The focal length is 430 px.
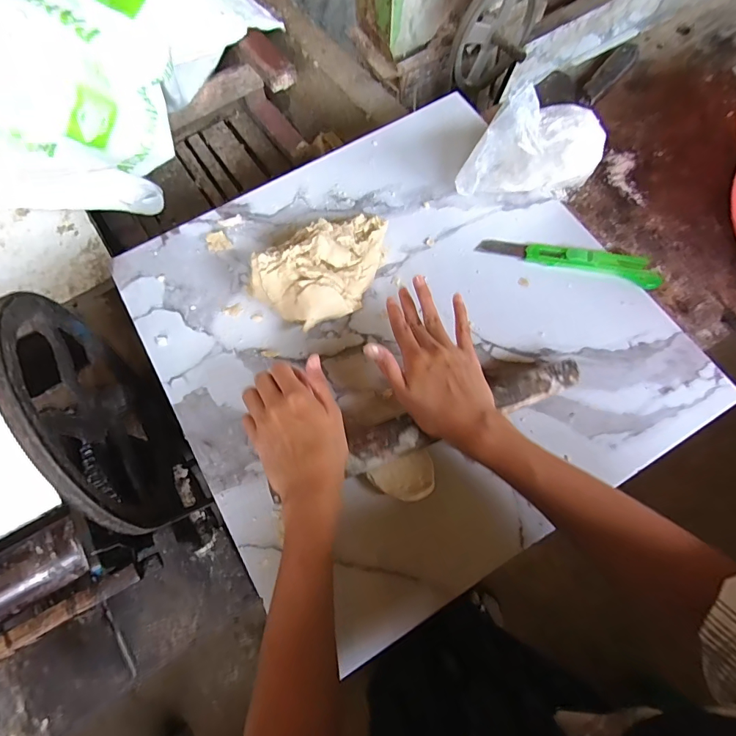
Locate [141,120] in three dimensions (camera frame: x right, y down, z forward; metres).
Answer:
(-0.403, -0.440, 0.768)

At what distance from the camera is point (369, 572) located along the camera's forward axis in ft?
1.26

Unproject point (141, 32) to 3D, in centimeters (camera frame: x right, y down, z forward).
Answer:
(-37.1, -55.0, 70.8)

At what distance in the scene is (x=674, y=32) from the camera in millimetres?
613

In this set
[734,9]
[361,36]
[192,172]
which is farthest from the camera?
[192,172]

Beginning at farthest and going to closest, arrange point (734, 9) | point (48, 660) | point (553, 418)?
1. point (734, 9)
2. point (48, 660)
3. point (553, 418)

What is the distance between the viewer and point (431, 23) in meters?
0.83

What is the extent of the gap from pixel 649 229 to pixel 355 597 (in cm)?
51.8

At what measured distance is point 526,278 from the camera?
1.565ft

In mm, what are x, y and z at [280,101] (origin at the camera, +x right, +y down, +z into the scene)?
(-224, -681, 1102)

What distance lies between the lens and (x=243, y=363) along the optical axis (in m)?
0.46

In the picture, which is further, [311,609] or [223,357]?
[223,357]

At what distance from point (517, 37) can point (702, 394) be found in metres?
0.81

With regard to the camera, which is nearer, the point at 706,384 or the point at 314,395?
the point at 314,395

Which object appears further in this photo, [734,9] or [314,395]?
[734,9]

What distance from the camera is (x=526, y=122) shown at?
42.6cm

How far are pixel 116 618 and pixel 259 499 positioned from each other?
355 millimetres

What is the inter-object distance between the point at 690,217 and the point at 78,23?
3.069 ft

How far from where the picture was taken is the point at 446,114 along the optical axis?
0.56 meters

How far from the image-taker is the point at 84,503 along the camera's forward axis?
33.6cm

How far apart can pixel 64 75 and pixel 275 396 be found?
737 millimetres

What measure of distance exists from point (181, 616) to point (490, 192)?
2.214ft

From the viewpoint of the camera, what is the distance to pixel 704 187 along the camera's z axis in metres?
0.53
